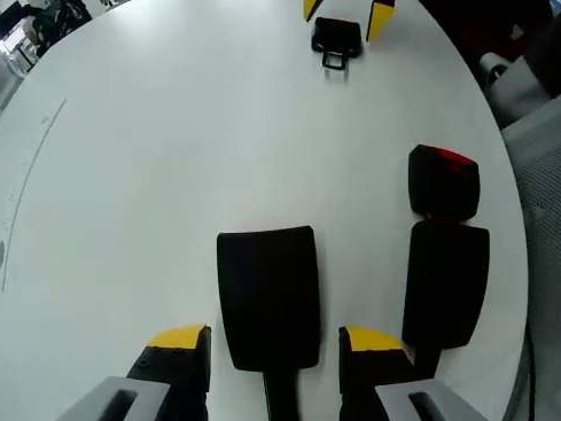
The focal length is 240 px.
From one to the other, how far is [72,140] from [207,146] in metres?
0.189

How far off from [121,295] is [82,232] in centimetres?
7.4

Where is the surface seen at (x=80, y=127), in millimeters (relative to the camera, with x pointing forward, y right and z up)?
(203, -235, 98)

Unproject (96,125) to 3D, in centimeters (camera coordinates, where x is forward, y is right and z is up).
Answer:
(20.0, -20.2, 9.4)

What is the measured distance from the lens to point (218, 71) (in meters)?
0.207

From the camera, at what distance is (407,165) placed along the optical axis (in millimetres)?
166

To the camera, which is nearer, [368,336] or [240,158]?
[368,336]

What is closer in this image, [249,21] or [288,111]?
[288,111]

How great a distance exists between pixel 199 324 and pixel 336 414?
0.111 m

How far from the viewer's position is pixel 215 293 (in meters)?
0.145

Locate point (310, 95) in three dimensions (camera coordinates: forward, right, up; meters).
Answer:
(0.190, 0.026, 0.097)

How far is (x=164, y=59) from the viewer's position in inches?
8.85

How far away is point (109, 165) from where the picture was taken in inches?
7.12

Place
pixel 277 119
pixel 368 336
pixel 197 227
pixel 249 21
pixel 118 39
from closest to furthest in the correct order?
pixel 368 336, pixel 197 227, pixel 277 119, pixel 249 21, pixel 118 39

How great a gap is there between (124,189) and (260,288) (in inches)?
5.88

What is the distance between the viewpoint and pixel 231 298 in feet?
0.330

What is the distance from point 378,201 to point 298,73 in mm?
136

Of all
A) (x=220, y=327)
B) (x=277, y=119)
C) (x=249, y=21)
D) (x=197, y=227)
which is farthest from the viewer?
(x=249, y=21)

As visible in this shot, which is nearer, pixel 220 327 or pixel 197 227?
pixel 220 327

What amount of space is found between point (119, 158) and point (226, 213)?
0.398 feet

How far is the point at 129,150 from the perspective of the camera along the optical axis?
0.184 metres

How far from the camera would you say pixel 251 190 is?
0.165 m

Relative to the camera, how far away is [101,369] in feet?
0.410
